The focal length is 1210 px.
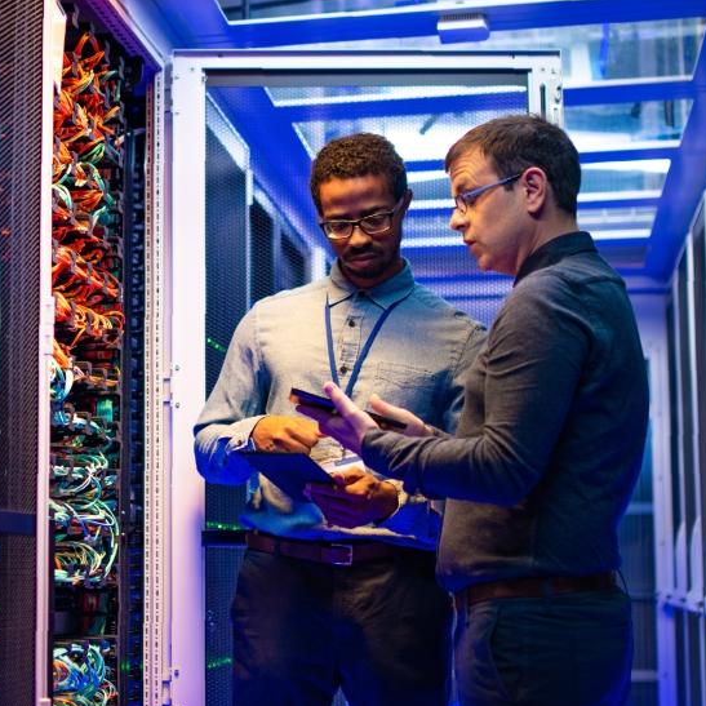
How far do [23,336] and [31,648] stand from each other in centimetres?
68

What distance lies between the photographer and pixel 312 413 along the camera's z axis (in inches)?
88.5

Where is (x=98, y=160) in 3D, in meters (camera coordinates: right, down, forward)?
(-0.74, -0.56, 3.48)

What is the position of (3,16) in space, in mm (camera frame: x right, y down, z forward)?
(-761, -733, 2623)

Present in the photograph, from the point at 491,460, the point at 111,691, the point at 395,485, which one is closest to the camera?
the point at 491,460

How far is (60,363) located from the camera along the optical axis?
10.2 ft

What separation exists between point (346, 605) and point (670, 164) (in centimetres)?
416

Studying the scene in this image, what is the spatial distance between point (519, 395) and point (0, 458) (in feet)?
3.92

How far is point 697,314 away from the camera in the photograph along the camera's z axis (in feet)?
22.1

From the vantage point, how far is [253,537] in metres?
2.69

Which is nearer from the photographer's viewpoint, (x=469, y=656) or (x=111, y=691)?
(x=469, y=656)

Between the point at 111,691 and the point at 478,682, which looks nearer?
the point at 478,682

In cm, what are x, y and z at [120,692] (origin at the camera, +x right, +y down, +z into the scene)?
(-65, 96, 337)

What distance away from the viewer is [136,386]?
3.54m

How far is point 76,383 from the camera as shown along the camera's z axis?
11.2ft

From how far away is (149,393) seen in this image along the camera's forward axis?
11.4 feet

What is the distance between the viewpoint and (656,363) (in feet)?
30.3

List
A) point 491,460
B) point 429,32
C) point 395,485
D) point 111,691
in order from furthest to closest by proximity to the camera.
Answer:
point 429,32
point 111,691
point 395,485
point 491,460

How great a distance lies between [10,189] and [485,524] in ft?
4.37

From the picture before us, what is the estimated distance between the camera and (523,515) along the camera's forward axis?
1.97 meters

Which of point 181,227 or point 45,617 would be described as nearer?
point 45,617

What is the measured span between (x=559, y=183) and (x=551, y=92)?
1.48m

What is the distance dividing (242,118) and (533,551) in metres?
2.10
